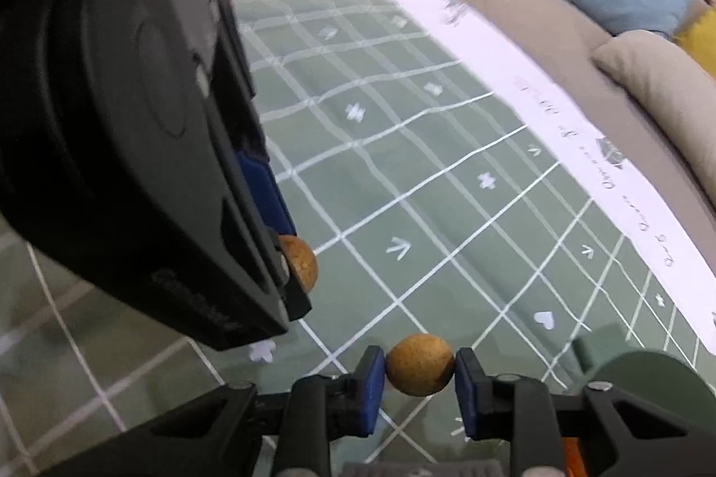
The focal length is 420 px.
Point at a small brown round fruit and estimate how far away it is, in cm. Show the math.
Location: (422, 359)
Edge pixels: (420, 333), (420, 396)
Size in pixels = 396 - 333 = 63 px
Actual size ~ 2.2 cm
Distance from the camera = focal length * actual size / size in pixels = 420 * 2.2 / 63 = 14.7 cm
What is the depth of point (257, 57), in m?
0.268
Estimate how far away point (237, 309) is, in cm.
7.2
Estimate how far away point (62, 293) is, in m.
0.141
